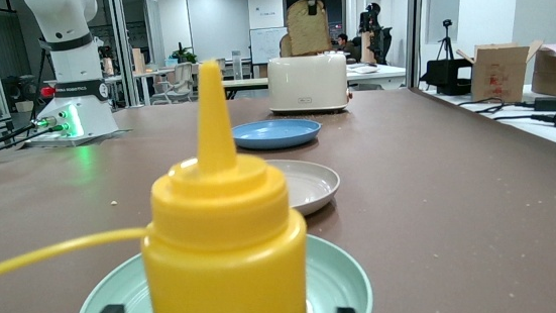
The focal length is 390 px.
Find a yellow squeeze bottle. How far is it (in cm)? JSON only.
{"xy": [224, 241], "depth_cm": 9.2}
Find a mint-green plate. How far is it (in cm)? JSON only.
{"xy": [336, 280], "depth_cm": 29.8}
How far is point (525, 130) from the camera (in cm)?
78.1
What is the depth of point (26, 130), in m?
0.988
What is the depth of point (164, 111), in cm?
144.7
